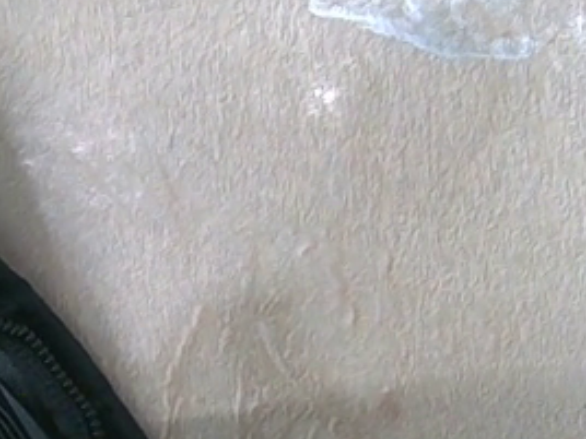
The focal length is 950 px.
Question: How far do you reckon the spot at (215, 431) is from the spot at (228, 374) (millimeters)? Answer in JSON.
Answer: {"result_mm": 10}

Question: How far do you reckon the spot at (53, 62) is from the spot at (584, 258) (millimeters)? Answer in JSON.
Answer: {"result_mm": 83}

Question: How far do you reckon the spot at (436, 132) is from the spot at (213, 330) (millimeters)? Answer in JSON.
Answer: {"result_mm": 44}

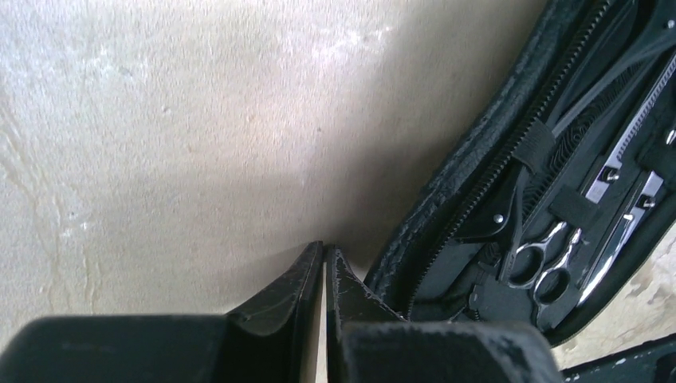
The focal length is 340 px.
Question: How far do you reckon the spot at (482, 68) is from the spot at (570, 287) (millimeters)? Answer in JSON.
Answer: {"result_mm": 144}

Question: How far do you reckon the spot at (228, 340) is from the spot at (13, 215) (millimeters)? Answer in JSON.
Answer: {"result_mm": 122}

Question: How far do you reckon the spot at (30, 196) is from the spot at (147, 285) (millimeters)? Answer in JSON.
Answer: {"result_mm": 49}

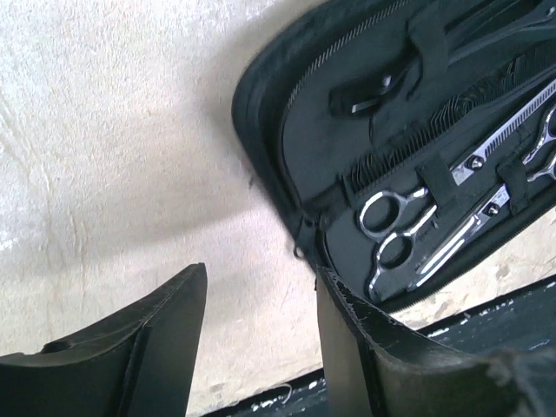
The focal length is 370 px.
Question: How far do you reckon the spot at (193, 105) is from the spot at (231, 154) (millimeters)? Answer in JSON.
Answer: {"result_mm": 27}

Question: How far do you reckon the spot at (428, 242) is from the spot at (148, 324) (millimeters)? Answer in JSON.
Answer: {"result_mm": 186}

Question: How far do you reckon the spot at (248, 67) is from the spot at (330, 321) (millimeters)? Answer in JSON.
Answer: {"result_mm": 111}

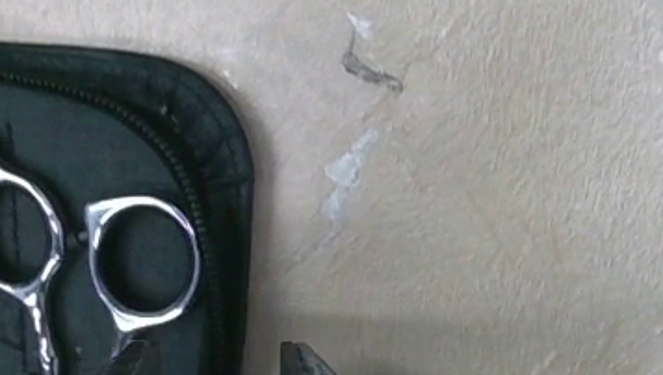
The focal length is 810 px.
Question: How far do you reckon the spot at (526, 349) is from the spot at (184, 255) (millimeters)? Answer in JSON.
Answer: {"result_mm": 68}

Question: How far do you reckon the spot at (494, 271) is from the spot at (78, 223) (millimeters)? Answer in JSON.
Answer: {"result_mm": 84}

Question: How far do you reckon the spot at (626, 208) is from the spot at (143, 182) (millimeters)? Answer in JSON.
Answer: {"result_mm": 90}

